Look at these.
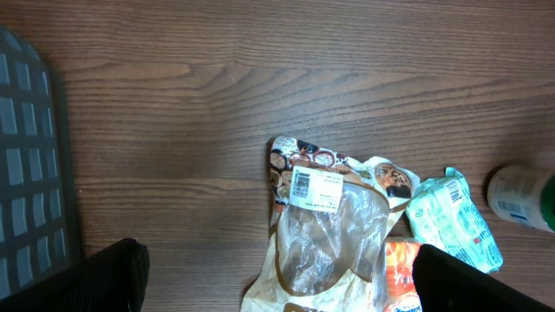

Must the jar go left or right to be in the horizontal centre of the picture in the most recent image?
Left.
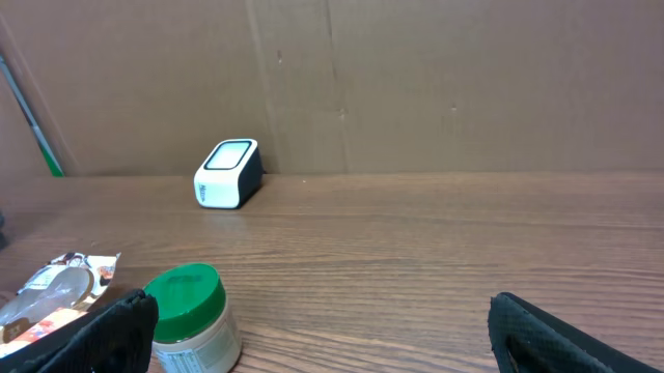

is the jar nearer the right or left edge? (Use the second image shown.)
Left.
